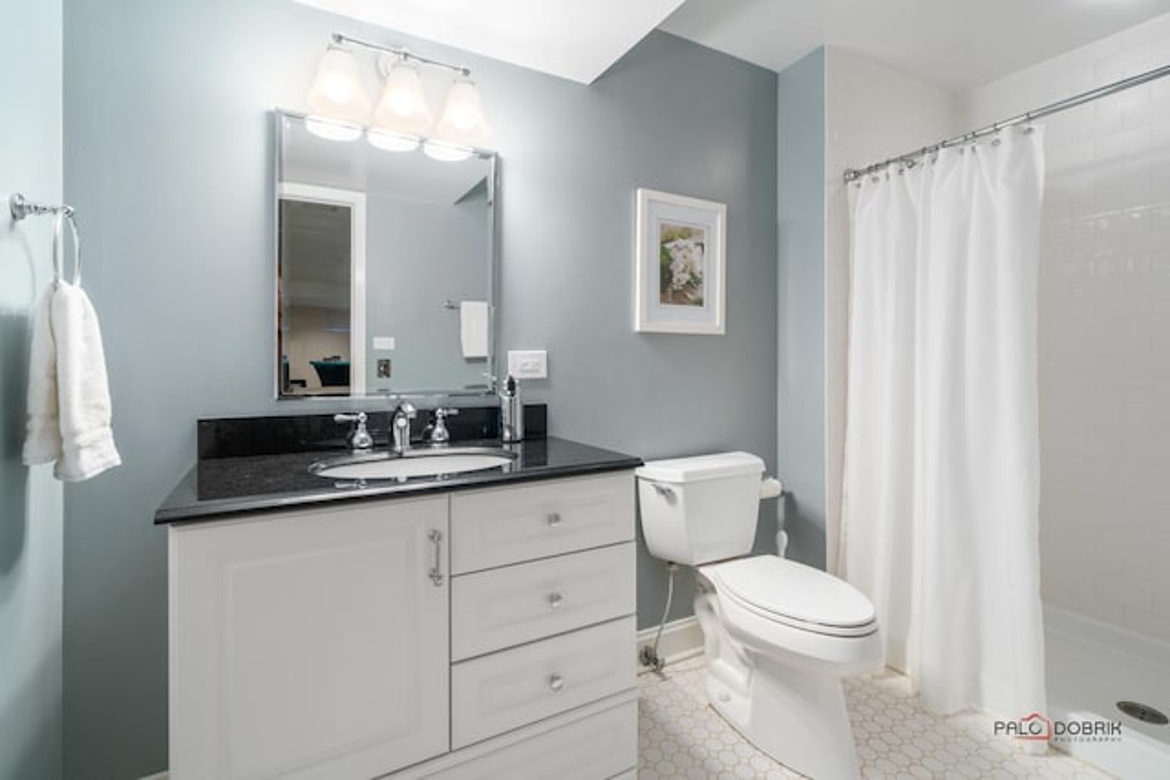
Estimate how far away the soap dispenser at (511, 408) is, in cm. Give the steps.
Edge pixels: (511, 375), (512, 443)
True size ≈ 21.3 cm
Size in the image = √((512 − 511)² + (443 − 375)²) = 68 px
Focal length ≈ 520 px
Depth = focal length × true size ÷ size in the image = 520 × 21.3 ÷ 68 = 162.9 cm
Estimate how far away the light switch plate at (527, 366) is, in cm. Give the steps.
Edge pixels: (507, 364), (548, 364)
True size ≈ 13.6 cm
Size in the image = 548 − 507 = 41 px
Depth = focal length × true size ÷ size in the image = 520 × 13.6 ÷ 41 = 172.5 cm
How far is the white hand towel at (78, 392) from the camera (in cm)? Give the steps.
Edge pixels: (55, 279), (87, 480)
True size ≈ 37.2 cm
Size in the image = √((87 − 55)² + (480 − 279)²) = 204 px
Depth = focal length × true size ÷ size in the image = 520 × 37.2 ÷ 204 = 94.8 cm
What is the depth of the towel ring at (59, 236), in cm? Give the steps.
Edge pixels: (65, 205), (65, 279)
True size ≈ 13.7 cm
Size in the image = 279 − 205 = 74 px
Depth = focal length × true size ÷ size in the image = 520 × 13.7 ÷ 74 = 96.3 cm
